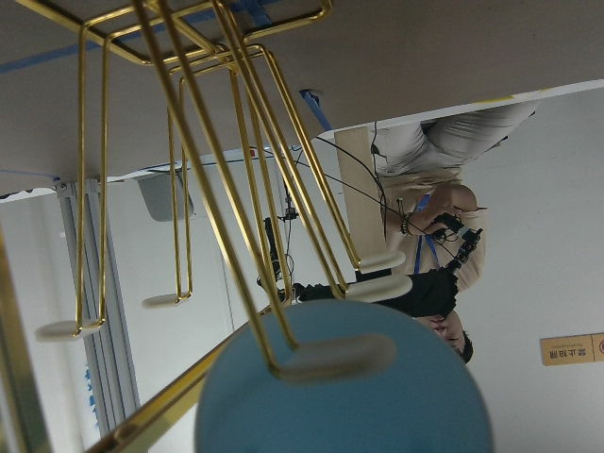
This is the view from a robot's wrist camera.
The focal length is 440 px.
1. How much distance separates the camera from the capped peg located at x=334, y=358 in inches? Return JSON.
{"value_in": 4.5}
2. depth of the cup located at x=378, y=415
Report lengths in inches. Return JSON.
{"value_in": 5.3}
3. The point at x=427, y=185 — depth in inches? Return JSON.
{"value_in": 62.3}
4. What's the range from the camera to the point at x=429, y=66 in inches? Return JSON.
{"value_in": 15.9}
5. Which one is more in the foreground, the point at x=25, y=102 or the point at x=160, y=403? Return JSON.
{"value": "point at x=160, y=403"}
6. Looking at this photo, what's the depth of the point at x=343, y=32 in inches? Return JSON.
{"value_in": 11.7}
